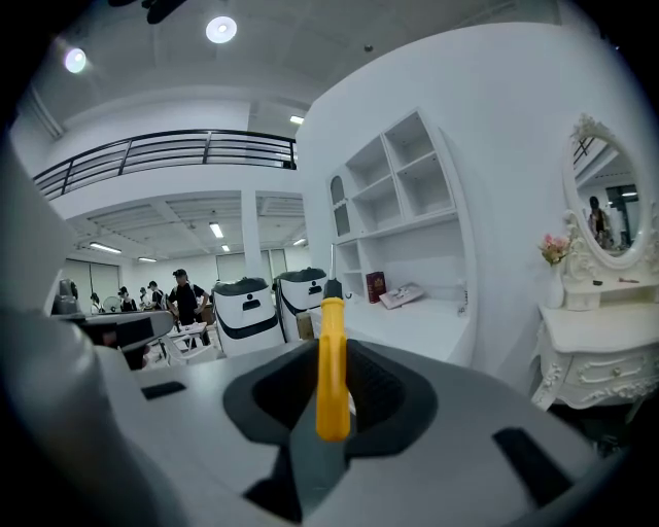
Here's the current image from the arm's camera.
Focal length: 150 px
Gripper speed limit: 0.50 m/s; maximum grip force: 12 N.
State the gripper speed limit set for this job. 0.50 m/s
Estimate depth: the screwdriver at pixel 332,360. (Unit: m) 0.10 m
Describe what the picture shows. A gripper holds a screwdriver in a bright white room with shelves, an ornate dressing table with a mirror, and people working in the background.
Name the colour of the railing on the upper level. Black.
